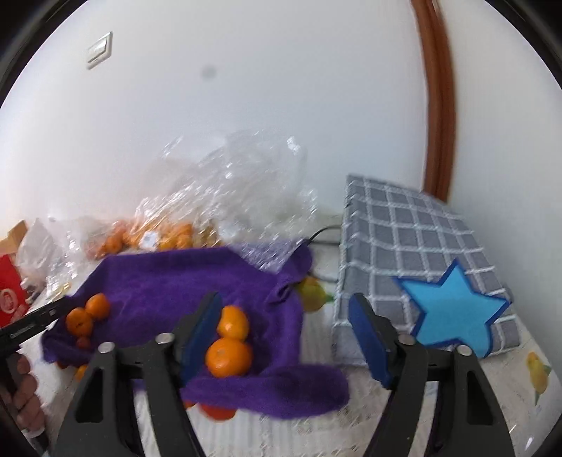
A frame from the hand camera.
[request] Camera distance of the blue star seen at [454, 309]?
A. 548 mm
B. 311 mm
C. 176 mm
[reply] C
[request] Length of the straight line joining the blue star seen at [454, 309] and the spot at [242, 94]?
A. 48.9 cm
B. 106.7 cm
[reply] A
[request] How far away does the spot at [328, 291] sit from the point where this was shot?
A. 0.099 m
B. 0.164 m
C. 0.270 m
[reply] C
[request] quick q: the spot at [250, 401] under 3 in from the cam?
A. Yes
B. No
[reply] B
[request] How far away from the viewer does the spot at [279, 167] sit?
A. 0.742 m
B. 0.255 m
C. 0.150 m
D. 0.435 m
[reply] B
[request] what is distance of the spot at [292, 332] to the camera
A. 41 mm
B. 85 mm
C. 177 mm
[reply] C
